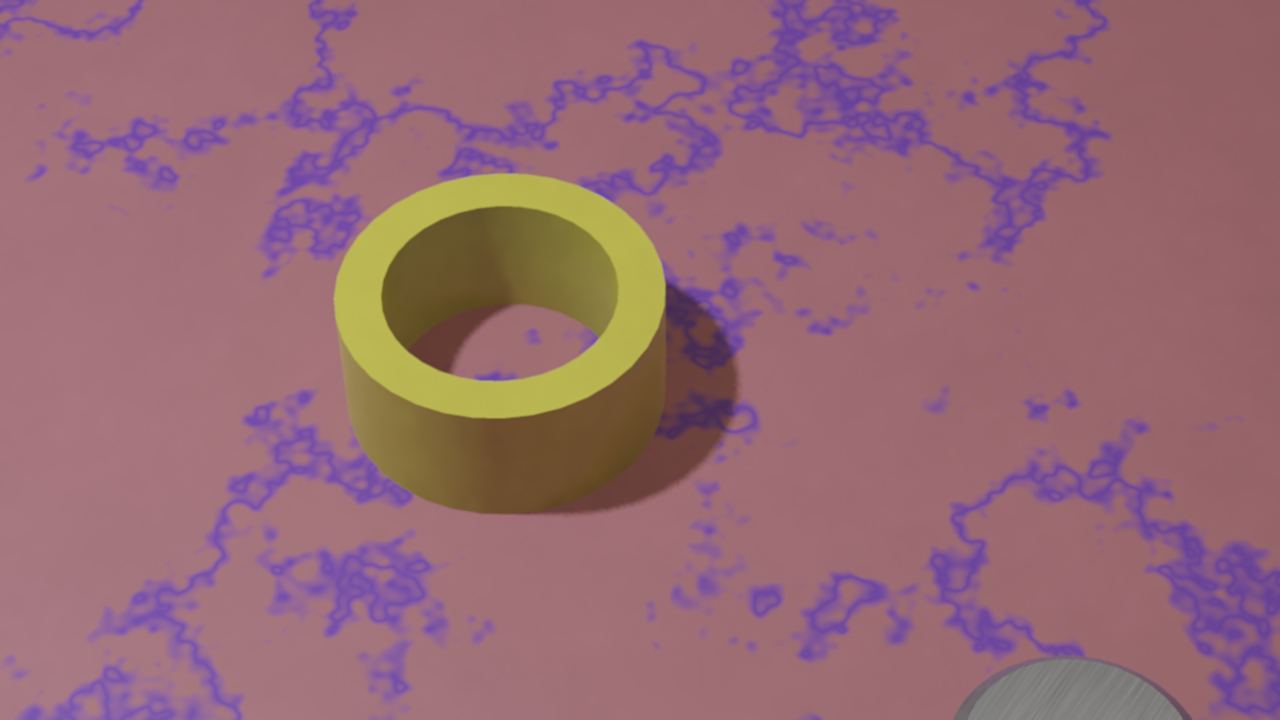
[INFO] breadth of the roll of tape: 0.102 m
